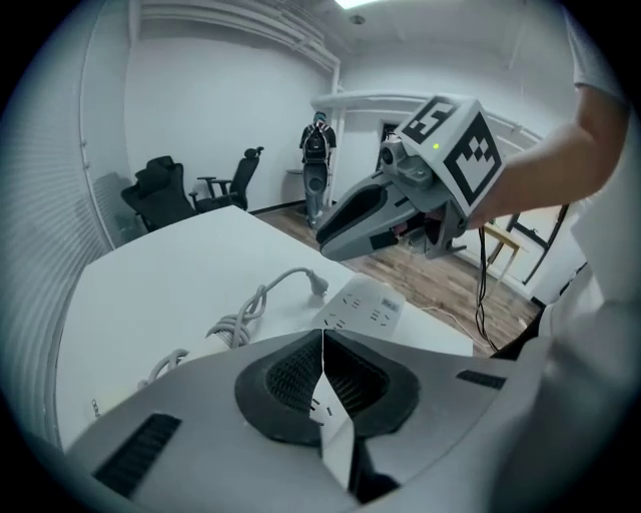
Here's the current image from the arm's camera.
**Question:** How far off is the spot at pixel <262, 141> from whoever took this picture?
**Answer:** Roughly 1938 millimetres.

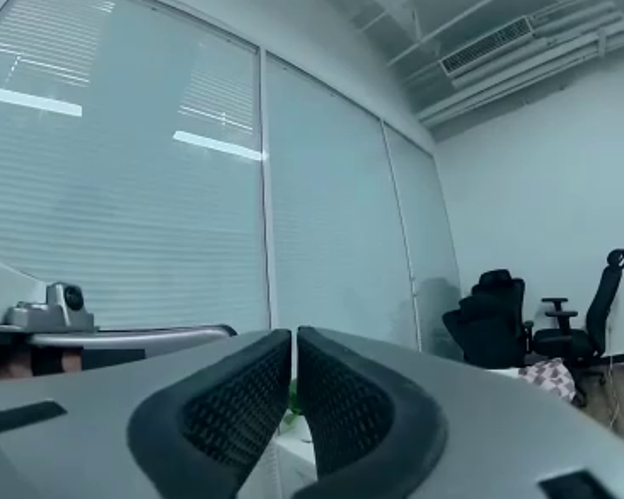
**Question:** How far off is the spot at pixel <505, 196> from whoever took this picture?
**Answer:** Roughly 2304 millimetres.

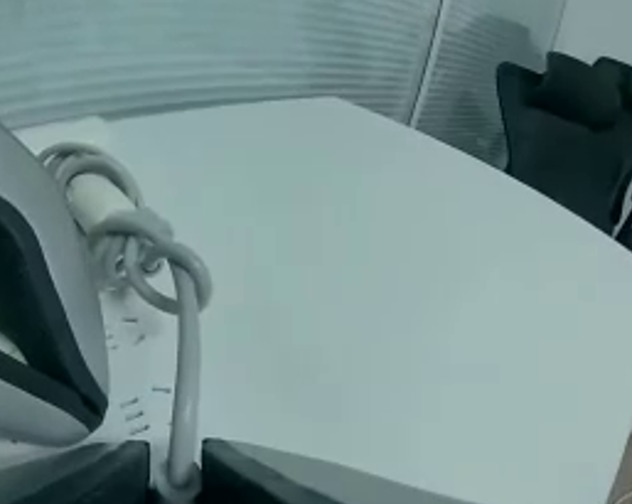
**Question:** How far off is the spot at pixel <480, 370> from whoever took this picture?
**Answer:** Roughly 245 millimetres.

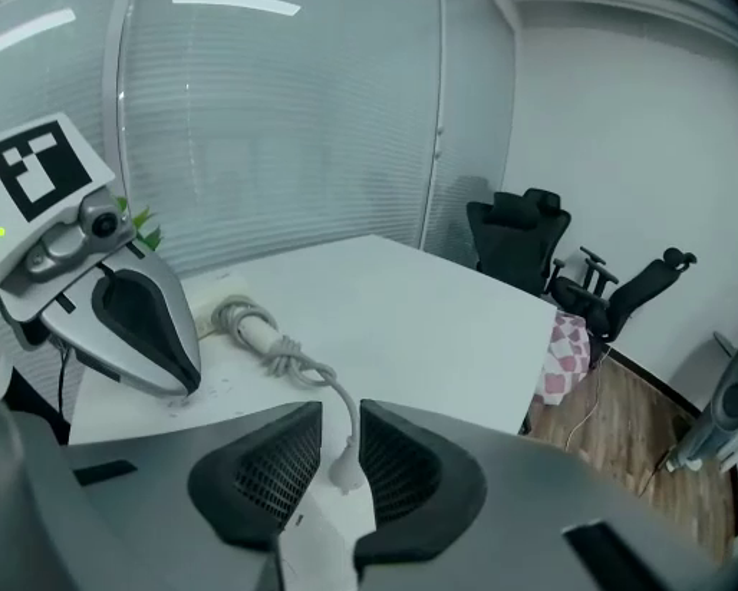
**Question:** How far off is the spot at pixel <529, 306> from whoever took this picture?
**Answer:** Roughly 424 millimetres.

